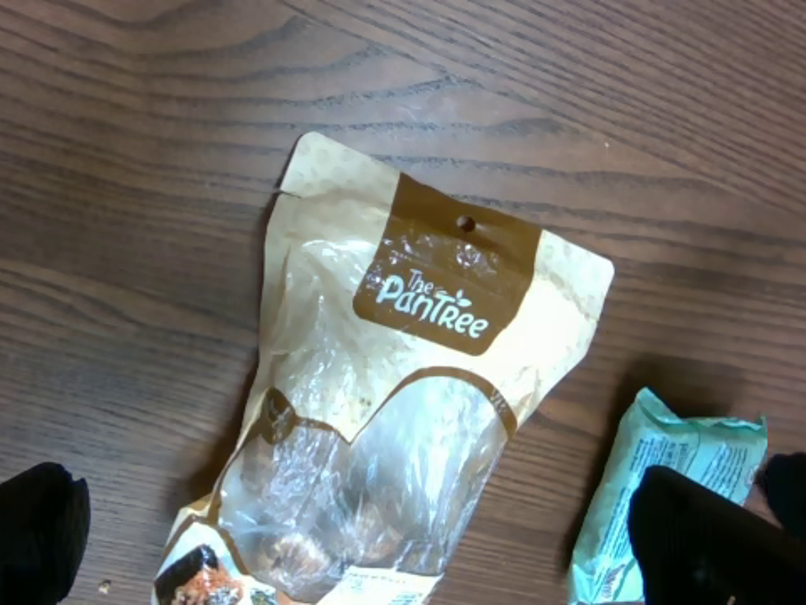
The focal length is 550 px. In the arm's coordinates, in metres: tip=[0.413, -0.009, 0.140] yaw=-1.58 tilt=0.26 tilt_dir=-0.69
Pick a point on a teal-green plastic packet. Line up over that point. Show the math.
Teal-green plastic packet: pixel (712, 447)
Spot straight below the gripper: (286, 315)
Gap right in the image ~ 0.199 m
Gap up in the image ~ -0.070 m
Image right, in the arm's axes = (cos(yaw), sin(yaw)) = (cos(-1.58), sin(-1.58)) = (-0.009, -1.000)
Image up, in the arm's axes = (-sin(yaw), cos(yaw)) = (1.000, -0.009)
Move = gap right * image right + gap up * image up = 0.199 * (-0.009, -1.000) + (-0.070) * (1.000, -0.009) = (-0.072, -0.198) m
Target = tip + move = (0.413, -0.009) + (-0.072, -0.198) = (0.341, -0.207) m
Distance to move = sqrt((-0.072)**2 + (-0.198)**2) = 0.211 m
Already lined up (within 0.02 m)? 0.211 >= 0.02, so no
